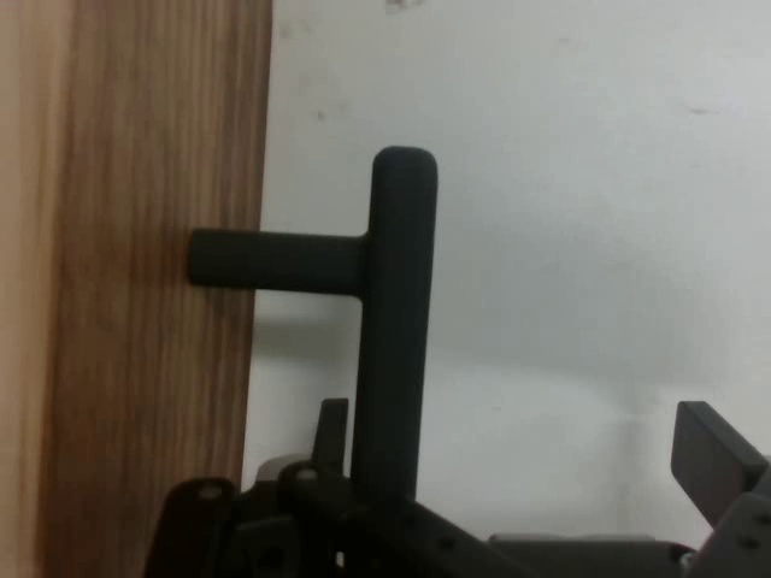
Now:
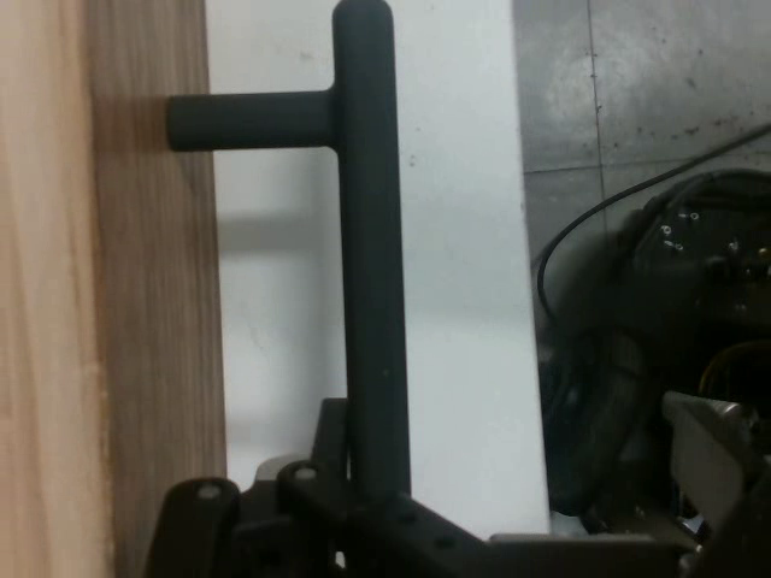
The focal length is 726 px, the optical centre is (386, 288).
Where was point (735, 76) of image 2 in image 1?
out of view
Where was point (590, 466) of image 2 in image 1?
out of view
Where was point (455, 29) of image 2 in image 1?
out of view
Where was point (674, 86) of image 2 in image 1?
out of view
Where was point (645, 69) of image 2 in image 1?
out of view
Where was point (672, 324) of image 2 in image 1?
out of view
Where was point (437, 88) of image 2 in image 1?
out of view
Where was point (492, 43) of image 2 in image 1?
out of view
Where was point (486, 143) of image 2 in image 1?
out of view
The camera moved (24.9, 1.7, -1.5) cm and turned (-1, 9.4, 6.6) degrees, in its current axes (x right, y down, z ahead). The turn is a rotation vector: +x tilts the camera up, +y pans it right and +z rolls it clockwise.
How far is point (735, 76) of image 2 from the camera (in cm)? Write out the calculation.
Match in image 1: out of view, so can't triangulate
Depth by eye ≈ 86.3 cm
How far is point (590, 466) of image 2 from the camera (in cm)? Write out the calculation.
Match in image 1: out of view, so can't triangulate
Depth by eye ≈ 67.5 cm
